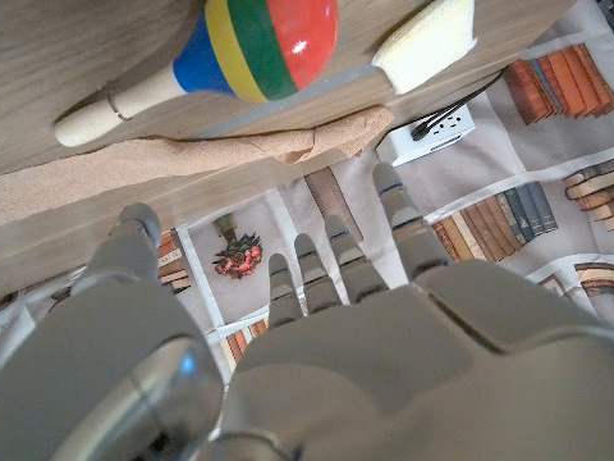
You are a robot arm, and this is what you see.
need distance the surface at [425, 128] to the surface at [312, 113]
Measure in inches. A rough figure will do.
About 9 in.

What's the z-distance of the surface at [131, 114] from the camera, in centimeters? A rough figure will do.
About 17 cm.

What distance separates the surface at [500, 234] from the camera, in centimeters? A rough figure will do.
About 53 cm.

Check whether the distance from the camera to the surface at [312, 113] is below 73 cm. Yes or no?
Yes.

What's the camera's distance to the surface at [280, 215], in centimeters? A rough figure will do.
About 53 cm.

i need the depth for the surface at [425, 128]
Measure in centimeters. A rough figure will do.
About 45 cm.

